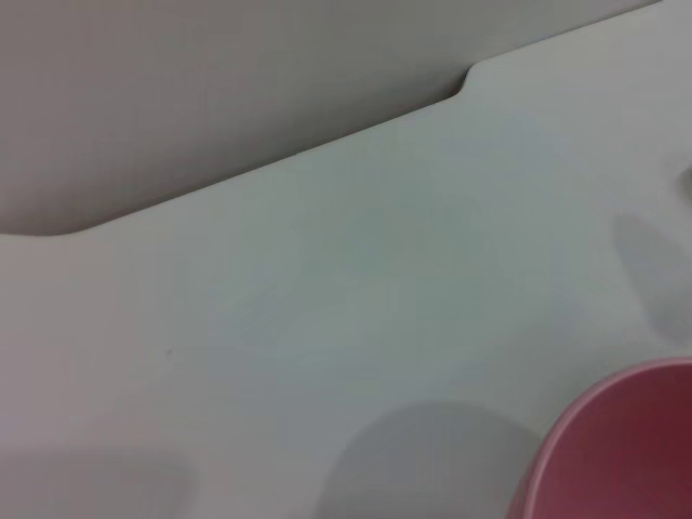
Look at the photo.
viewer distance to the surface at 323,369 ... 336 millimetres
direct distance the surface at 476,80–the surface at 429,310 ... 247 millimetres
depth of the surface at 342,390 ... 331 millimetres
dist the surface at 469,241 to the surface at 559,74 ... 242 millimetres
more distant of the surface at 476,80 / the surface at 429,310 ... the surface at 476,80
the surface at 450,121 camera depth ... 496 millimetres
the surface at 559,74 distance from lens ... 576 millimetres
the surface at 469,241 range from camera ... 420 millimetres
